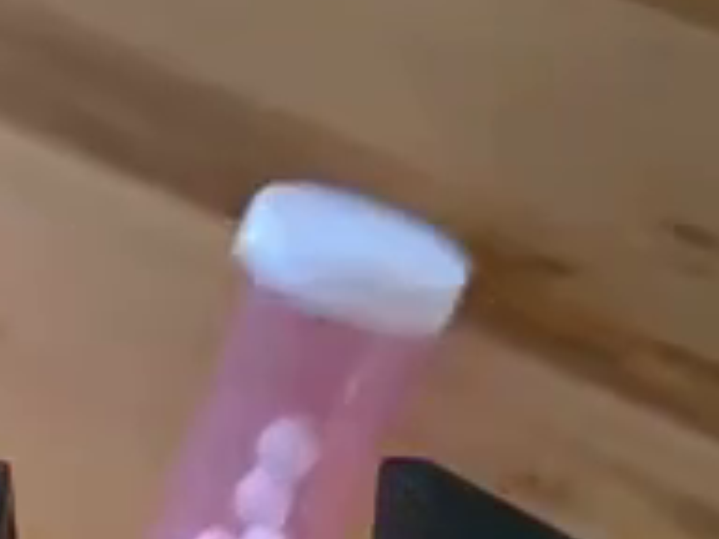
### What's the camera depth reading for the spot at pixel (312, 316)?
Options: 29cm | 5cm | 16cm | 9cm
16cm

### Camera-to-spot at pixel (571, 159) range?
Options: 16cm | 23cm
16cm

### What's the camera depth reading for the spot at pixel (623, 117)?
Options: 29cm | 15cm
15cm

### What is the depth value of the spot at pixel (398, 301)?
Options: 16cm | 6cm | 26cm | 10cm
16cm

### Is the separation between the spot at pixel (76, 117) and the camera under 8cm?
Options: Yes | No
No

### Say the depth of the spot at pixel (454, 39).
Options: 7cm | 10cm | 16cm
16cm

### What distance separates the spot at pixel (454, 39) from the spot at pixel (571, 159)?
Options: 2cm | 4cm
2cm

